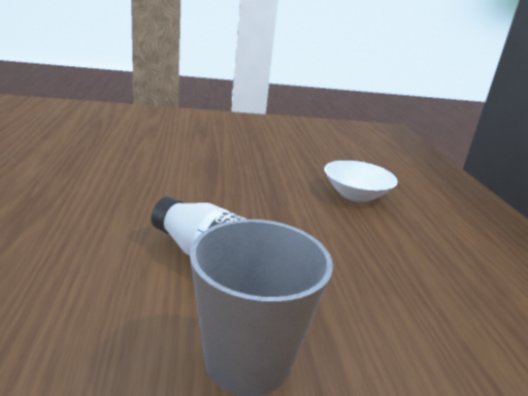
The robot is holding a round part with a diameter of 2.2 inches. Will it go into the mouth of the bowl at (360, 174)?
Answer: yep
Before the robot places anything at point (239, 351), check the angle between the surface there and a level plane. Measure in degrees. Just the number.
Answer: 81
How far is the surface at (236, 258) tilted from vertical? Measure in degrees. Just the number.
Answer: 9
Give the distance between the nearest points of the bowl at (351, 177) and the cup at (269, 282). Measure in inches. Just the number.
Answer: 8.4
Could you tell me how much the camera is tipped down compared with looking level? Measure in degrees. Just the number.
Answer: 26
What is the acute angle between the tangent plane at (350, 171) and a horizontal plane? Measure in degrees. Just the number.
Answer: 49
